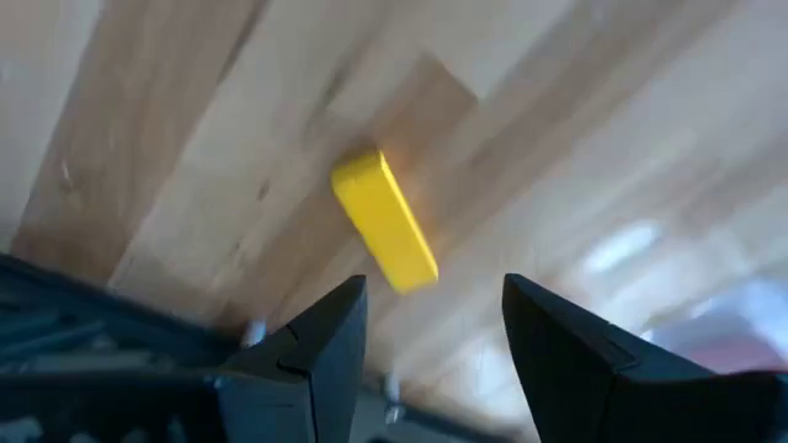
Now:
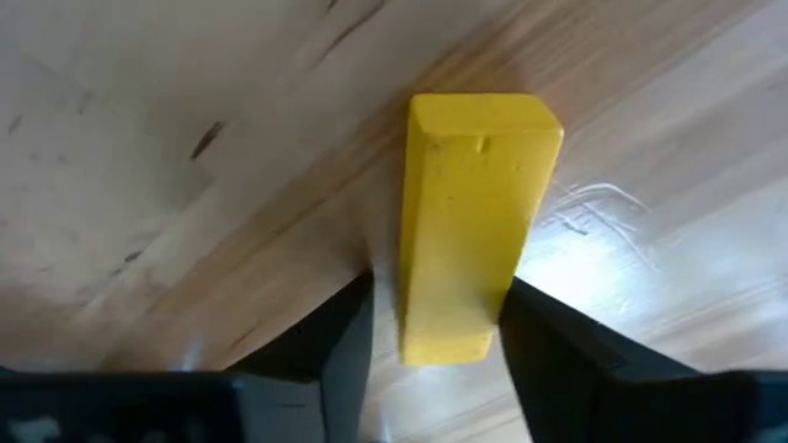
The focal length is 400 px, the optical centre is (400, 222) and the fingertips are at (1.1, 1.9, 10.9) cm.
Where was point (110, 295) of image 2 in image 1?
[226, 270]
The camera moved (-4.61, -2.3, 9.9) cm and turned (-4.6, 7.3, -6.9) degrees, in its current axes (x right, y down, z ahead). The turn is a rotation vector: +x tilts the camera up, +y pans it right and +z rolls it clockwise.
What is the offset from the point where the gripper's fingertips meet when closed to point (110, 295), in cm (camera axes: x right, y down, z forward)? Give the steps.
Match in image 1: (226, 270)
Lens distortion: small
Without the rotation = (226, 270) rotated by (4.6, -7.3, 6.9) degrees = (160, 214)
Disparity in y = 214 - 295 = -81 px
Pixels from centre = 214 - 222 = -8 px
Depth = (focal length * move down - pixels from centre * move ahead) / disparity = (400 * (-2.3) - (-8) * 9.9) / (-81) = (-920 - (-79.2)) / (-81) = -840.8 / (-81) = 10.4 cm
Right of the camera: about -7.7 cm
Down from the camera: about 1.9 cm
Offset = (right, down, depth) - fingertips = (-7.7, 1.9, 10.4) - (1.1, 1.9, 10.9) = (-8.8, 0.0, -0.5) cm
If I closed now, would that point be between the fingertips? no
